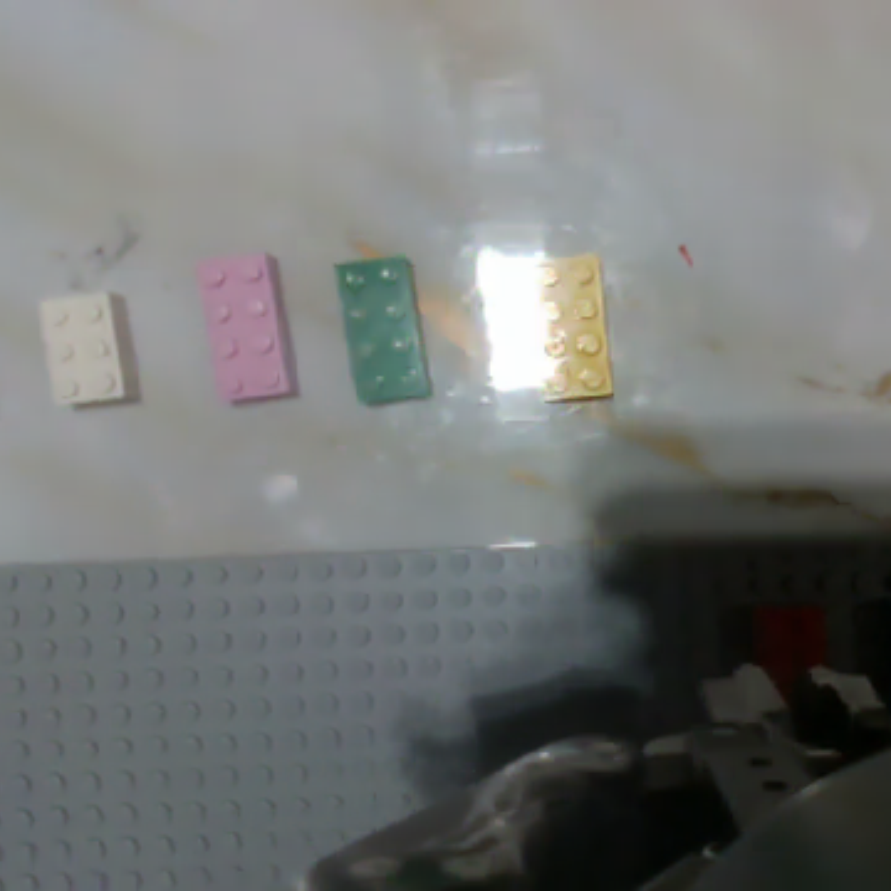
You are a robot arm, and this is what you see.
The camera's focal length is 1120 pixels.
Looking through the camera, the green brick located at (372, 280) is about 10.0 in away.
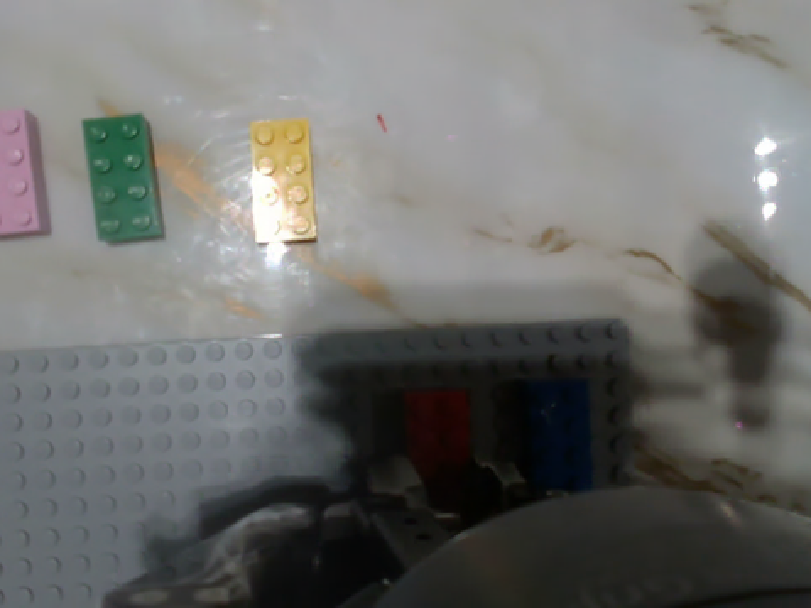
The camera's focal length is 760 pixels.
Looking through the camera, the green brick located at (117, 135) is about 8.0 in away.
